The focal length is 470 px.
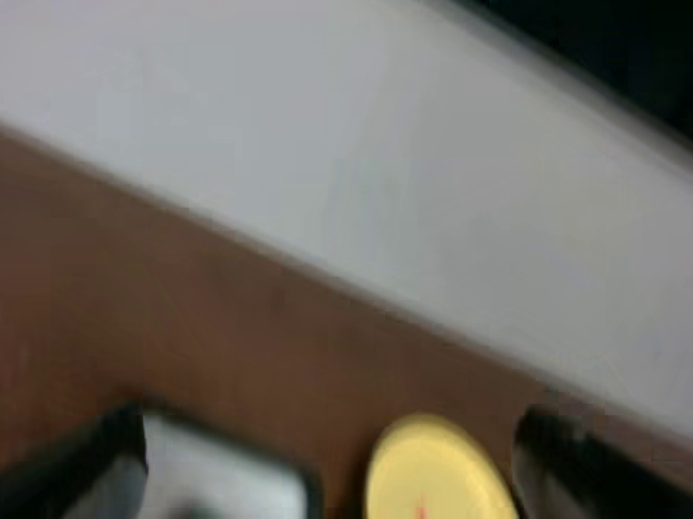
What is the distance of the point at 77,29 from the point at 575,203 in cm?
63.4

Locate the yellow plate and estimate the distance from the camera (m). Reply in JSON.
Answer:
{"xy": [436, 469], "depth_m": 0.490}

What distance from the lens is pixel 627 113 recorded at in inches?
22.10

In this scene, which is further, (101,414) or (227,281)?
(227,281)

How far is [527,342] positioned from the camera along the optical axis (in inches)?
30.83

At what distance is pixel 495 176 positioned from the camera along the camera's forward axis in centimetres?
60.5

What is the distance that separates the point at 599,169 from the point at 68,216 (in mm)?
635

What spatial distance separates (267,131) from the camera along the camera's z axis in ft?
1.843

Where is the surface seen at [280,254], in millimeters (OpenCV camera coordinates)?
(-93, -7, 658)

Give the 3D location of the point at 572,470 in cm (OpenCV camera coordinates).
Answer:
(3.5, 3.3, 7.4)

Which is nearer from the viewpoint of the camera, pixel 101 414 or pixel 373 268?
pixel 101 414

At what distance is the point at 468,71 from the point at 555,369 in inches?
21.52

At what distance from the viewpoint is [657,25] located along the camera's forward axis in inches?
20.42

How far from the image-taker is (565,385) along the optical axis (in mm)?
834

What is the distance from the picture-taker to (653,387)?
848mm

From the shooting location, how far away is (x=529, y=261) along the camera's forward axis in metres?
0.686

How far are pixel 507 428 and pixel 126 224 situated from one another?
0.564 m
